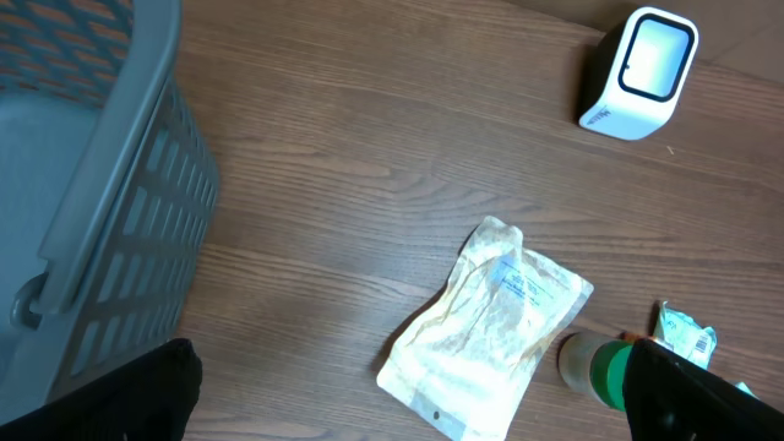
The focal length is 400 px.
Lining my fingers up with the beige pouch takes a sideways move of 8 cm right.
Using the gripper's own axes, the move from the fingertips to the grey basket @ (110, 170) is 11 cm left, 2 cm up and 8 cm forward.
